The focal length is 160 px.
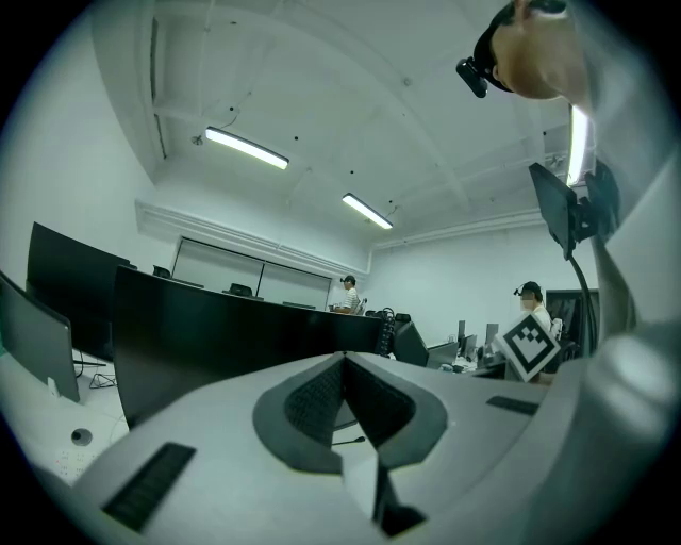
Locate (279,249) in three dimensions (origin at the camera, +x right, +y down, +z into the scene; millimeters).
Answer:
(-1261, -468, 3121)

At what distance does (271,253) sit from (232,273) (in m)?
1.005

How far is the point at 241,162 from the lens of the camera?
2.464 meters

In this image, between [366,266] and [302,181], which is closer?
[302,181]

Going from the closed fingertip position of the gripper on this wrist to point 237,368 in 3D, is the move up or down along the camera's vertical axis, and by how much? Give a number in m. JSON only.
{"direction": "down", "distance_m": 0.126}

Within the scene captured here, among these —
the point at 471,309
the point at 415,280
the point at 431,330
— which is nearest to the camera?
the point at 471,309

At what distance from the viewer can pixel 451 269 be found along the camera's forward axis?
2879 millimetres

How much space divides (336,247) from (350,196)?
176.8 centimetres

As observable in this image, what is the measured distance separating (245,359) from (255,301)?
11.2 cm

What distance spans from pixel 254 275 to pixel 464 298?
4369mm

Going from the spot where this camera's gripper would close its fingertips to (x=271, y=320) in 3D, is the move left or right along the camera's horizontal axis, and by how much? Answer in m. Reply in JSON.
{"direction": "left", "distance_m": 0.140}

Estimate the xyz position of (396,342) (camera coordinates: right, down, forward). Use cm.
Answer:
(8.0, 10.2, 21.6)

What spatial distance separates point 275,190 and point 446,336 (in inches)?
186.18

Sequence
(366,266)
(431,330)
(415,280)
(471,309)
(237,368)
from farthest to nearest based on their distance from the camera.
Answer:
(366,266) > (415,280) > (431,330) > (471,309) > (237,368)

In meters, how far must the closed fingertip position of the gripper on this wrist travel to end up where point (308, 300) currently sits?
4.011

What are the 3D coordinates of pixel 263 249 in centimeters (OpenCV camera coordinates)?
(-161.3, -47.6, 311.0)

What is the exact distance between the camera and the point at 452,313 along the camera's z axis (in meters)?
2.685

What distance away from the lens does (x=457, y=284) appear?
2.741m

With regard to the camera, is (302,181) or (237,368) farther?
(302,181)

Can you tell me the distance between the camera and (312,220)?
3.735 meters

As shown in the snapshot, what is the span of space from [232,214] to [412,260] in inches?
160.39

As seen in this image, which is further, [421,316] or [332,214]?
[332,214]

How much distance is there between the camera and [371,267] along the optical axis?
14.587 feet

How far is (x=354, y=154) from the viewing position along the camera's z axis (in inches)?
89.34

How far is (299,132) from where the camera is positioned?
1.947m

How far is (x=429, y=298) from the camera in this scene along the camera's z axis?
3.100m

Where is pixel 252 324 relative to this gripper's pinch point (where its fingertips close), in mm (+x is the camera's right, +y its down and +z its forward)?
(-170, 41, 154)
